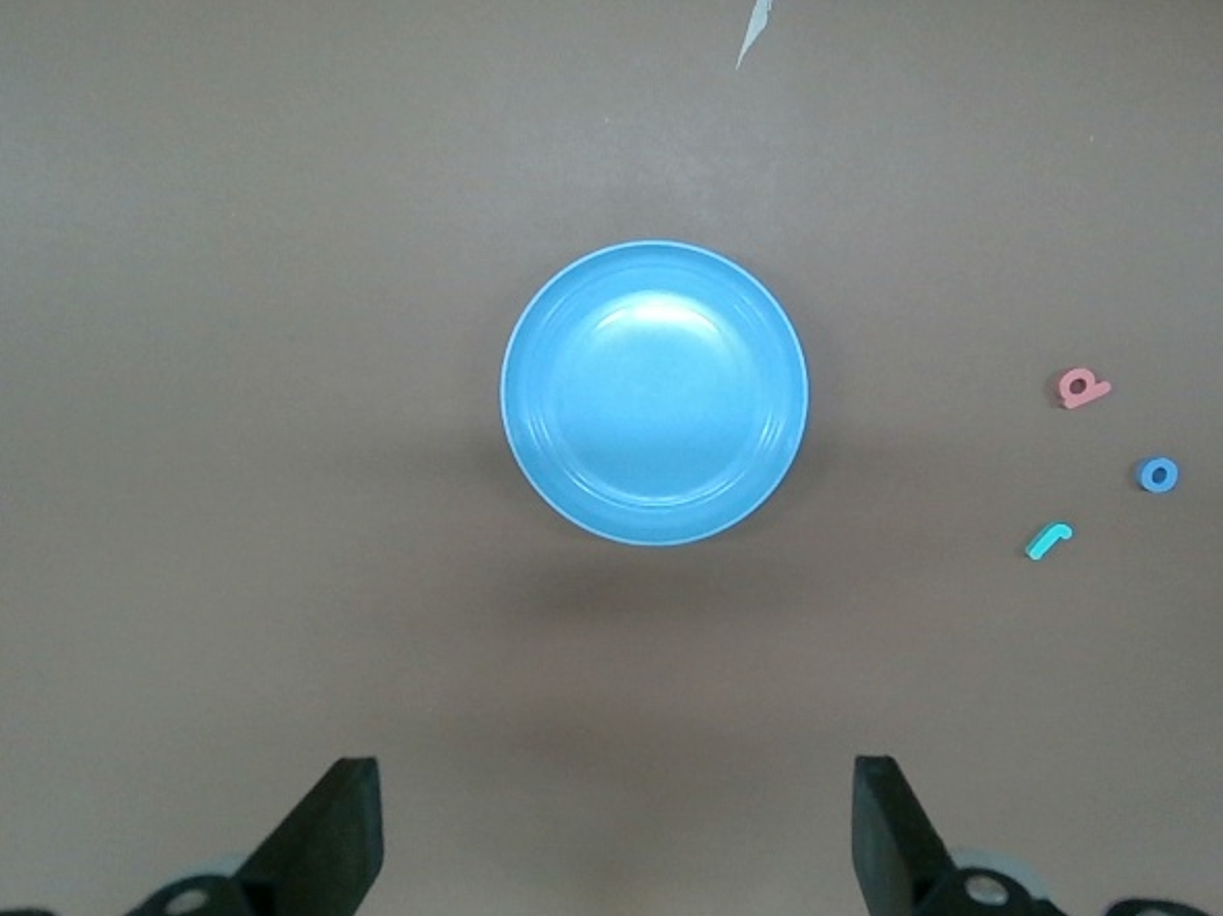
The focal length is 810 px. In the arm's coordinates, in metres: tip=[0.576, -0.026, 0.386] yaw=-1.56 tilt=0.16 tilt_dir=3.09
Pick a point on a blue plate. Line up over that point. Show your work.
Blue plate: at (653, 394)
Spot straight below the gripper: (659, 424)
Error right in the picture ~ -0.003 m
Error up in the picture ~ 0.020 m
Picture right, in the arm's axes = (cos(yaw), sin(yaw)) = (cos(-1.56), sin(-1.56)) = (0.011, -1.000)
Picture up, in the arm's axes = (-sin(yaw), cos(yaw)) = (1.000, 0.011)
Move = error right * picture right + error up * picture up = -0.003 * (0.011, -1.000) + 0.020 * (1.000, 0.011) = (0.020, 0.003) m
New position = tip + move = (0.576, -0.026) + (0.020, 0.003) = (0.596, -0.023) m
Distance to move = sqrt(0.020**2 + 0.003**2) = 0.02022 m
Already lined up (within 0.02 m)? 0.02022 >= 0.02, so no
